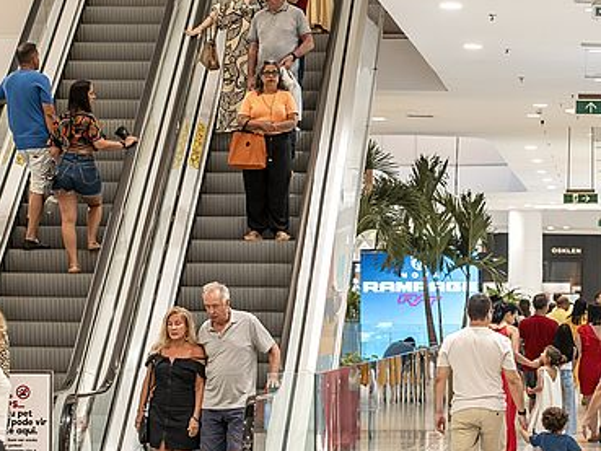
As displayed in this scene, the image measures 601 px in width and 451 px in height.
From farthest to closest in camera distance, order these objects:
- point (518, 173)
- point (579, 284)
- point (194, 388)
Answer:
point (579, 284) → point (518, 173) → point (194, 388)

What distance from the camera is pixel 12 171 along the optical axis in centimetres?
1416

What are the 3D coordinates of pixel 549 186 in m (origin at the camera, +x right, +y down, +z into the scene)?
(5.61, -0.88, 41.21)

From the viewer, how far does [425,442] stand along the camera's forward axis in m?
18.0

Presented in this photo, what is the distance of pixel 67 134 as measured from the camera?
13.8 m

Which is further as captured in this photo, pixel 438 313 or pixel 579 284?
pixel 579 284

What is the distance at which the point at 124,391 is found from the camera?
39.9 feet

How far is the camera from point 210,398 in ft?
38.0

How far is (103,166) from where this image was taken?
15.0m

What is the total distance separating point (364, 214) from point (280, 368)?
11.1 m

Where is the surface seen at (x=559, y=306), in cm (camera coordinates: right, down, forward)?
(350, 110, 2469)

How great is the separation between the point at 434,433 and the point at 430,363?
0.75 metres

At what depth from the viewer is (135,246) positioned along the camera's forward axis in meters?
13.5

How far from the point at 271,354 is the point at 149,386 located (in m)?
0.83

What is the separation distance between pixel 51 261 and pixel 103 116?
1895mm

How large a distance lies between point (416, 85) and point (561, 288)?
40342mm

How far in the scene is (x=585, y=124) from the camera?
2591 centimetres

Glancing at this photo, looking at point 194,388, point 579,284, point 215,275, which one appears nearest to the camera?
point 194,388

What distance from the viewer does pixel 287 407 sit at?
1146 cm

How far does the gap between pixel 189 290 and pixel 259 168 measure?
1086 millimetres

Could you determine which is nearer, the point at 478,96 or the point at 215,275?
the point at 215,275

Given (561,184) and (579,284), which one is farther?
(579,284)

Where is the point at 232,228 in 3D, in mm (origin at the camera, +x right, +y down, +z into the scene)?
(-549, 26, 14692)
